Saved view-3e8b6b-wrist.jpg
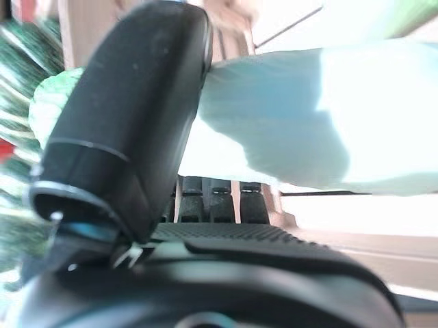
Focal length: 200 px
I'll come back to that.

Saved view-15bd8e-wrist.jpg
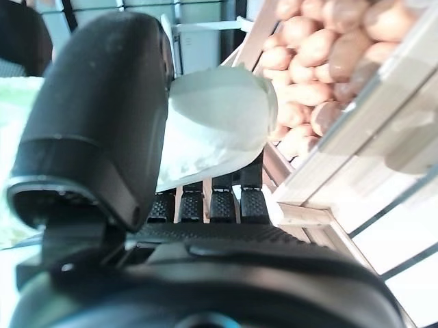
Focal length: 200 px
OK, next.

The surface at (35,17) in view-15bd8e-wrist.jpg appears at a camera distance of 184 mm.
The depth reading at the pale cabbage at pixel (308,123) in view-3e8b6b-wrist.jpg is 93 mm.
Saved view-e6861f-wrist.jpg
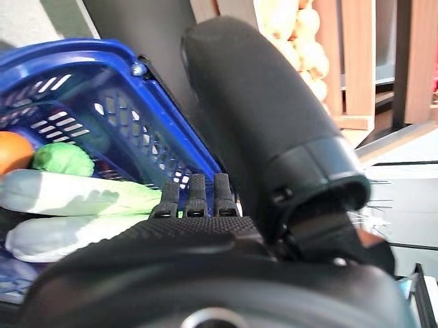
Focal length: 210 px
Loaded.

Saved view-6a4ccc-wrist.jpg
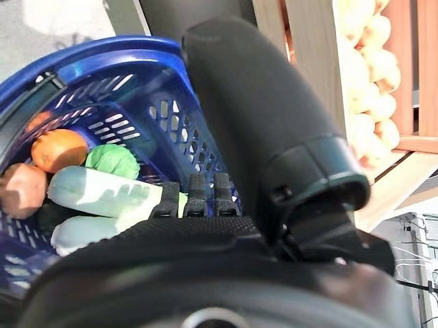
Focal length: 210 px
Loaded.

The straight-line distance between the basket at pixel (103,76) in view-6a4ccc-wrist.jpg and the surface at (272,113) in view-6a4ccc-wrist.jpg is 210 mm.
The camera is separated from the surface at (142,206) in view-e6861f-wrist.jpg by 432 mm.
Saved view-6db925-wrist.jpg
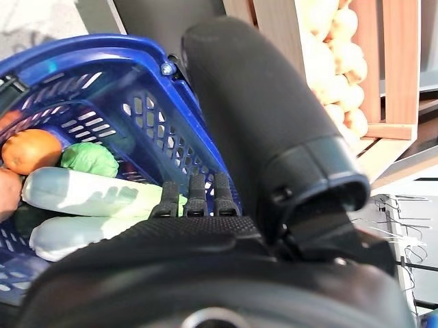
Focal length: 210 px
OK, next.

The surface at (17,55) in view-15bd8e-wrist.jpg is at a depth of 179 mm.
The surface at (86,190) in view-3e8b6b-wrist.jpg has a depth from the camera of 46 mm.
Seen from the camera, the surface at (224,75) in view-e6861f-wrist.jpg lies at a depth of 70 mm.
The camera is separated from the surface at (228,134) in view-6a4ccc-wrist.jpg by 68 mm.
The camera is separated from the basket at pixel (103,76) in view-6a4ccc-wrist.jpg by 210 mm.
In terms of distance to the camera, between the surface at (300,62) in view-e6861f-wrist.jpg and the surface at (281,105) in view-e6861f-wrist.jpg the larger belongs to the surface at (300,62) in view-e6861f-wrist.jpg.
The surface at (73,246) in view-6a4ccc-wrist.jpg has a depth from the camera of 298 mm.
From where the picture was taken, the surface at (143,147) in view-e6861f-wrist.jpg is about 396 mm away.
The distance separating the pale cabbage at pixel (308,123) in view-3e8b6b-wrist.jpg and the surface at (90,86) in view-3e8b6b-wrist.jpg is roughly 87 mm.
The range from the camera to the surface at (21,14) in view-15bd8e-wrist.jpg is 178 mm.
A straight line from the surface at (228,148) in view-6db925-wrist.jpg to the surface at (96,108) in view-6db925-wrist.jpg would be 342 mm long.
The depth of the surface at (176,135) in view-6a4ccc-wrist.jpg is 354 mm.
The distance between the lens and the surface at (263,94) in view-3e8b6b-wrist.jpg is 95 mm.
